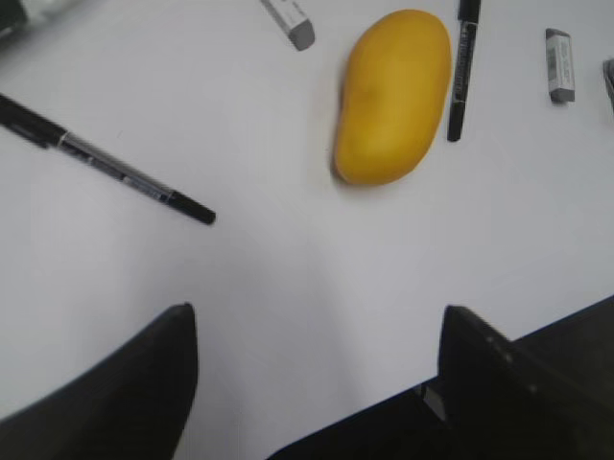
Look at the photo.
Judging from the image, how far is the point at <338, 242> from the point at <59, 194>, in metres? 0.162 metres
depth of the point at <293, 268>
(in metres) 0.288 metres
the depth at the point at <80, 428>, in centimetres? 6.8 centimetres
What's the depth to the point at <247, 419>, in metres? 0.267 metres
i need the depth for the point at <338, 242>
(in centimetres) 30.0 centimetres
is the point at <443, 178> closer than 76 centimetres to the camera yes
